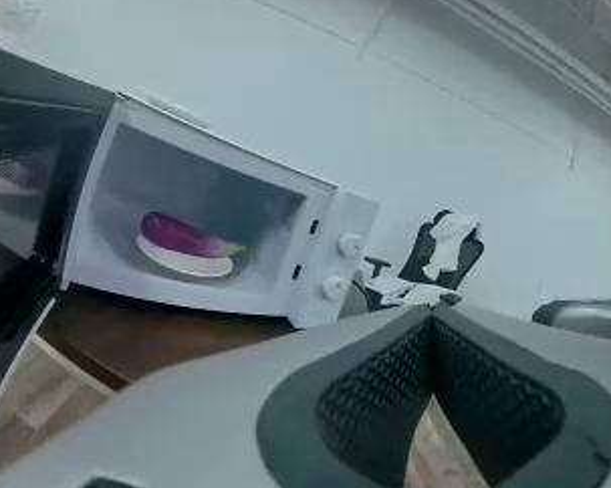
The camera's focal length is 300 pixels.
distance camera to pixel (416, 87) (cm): 220
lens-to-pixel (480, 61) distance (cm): 209
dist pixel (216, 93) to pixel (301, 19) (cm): 92
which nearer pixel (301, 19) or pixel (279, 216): pixel (279, 216)
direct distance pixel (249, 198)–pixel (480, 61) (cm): 269
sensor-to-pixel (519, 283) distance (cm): 248
